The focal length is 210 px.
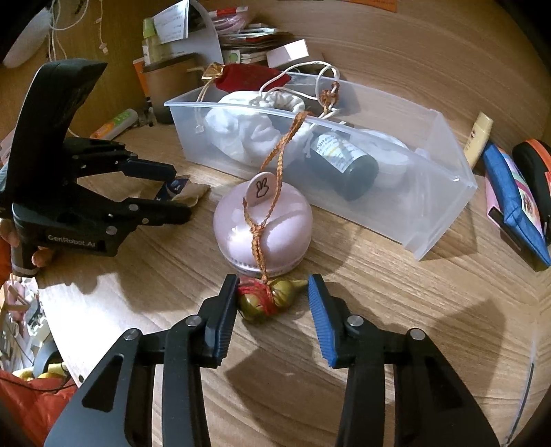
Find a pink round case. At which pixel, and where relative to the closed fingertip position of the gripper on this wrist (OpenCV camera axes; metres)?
[272, 221], offset (-0.001, -0.040, -0.019)

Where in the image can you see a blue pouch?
(512, 199)

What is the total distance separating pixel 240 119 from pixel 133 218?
10.2 cm

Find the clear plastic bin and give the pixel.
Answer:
[440, 213]

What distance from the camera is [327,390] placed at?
0.087 metres

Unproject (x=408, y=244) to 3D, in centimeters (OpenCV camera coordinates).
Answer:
(10.3, 1.2, 13.8)

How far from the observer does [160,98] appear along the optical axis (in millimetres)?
256

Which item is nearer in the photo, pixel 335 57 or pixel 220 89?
pixel 220 89

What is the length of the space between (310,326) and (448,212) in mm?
109

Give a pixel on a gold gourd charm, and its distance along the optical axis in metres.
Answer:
[265,302], 0.107 metres

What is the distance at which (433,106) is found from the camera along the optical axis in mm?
226

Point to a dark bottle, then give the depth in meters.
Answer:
[344, 167], 0.127 meters

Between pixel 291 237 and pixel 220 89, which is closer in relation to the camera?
pixel 291 237

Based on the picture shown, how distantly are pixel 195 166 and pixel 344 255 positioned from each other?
0.173 meters

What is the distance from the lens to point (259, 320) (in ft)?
0.361

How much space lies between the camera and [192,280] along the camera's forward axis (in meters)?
0.130

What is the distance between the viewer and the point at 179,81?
0.244 m

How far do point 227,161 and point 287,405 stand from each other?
0.192 meters

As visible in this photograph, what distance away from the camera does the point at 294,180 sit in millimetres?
162

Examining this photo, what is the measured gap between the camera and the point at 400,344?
62 millimetres

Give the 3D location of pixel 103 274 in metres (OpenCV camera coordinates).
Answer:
(-0.137, 0.037, 0.129)

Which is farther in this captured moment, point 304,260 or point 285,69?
point 285,69
